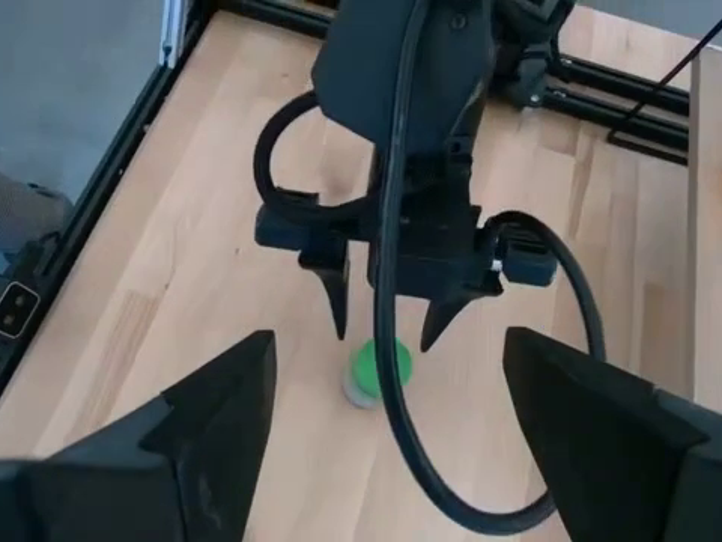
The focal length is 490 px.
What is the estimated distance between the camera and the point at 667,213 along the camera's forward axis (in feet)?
1.85

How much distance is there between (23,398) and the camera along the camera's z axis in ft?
1.37

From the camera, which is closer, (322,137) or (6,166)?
(322,137)

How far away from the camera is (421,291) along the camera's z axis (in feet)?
0.84

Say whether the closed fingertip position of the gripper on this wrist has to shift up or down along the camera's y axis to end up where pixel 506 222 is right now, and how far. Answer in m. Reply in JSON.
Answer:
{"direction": "up", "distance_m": 0.048}

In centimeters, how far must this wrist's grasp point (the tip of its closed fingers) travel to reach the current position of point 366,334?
36.7

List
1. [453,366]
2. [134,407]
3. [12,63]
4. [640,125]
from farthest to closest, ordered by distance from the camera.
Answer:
[12,63] → [640,125] → [453,366] → [134,407]

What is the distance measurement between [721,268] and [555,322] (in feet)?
0.51

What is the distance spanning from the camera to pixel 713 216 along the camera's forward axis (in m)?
0.39

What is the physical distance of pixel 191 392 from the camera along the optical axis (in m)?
0.07

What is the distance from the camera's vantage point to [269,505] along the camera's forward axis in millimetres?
408

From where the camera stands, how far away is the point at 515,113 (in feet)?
1.94

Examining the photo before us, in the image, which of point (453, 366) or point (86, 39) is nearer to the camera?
point (453, 366)

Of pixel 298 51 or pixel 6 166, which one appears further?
pixel 6 166

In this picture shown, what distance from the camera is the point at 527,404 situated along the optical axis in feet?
0.32

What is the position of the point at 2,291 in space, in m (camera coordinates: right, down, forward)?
(-0.300, 0.017, 0.392)

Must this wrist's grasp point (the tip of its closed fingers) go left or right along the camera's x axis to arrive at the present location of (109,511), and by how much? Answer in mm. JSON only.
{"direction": "left", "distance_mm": 31}

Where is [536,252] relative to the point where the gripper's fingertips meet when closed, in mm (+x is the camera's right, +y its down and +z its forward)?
(97, -30, 181)

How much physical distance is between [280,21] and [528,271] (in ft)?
1.56

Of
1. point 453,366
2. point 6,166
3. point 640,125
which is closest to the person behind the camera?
point 453,366

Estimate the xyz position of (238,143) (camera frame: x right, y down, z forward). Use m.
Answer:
(-0.136, -0.141, 0.535)

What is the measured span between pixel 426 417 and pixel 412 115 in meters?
0.33

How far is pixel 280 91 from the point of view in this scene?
1.854 ft

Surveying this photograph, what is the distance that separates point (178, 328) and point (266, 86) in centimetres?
30.0

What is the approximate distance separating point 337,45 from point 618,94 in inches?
21.48

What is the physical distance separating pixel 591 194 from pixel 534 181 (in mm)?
67

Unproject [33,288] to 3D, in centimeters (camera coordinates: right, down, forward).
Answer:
(-29.8, 1.6, 42.9)
